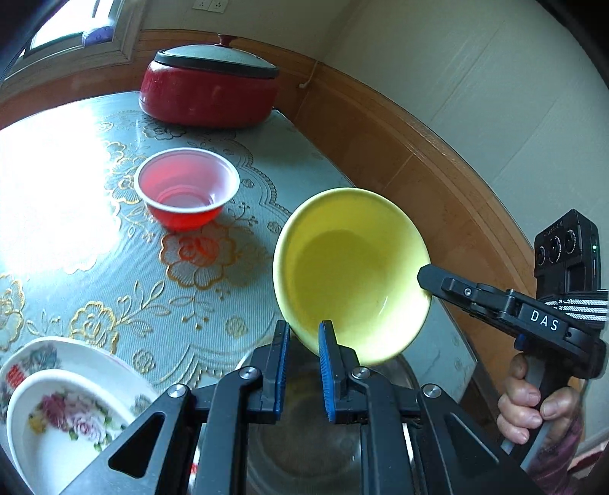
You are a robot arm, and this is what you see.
What distance separates point (241, 71) from the camera in mm? Tell me briefly.
309 millimeters, roughly.
What distance separates point (403, 294) from the camera in mm? Tell me briefly.
170 millimeters, roughly.
What distance separates point (168, 349) from the camera in mm? Tell me briefly.
168 millimeters, roughly.
What distance separates point (142, 387) from the camera in mm? Tell me briefly.
108 millimeters, roughly.
What distance separates point (319, 175) from the camera in mm? Tell me briefly.
443 millimeters, roughly.
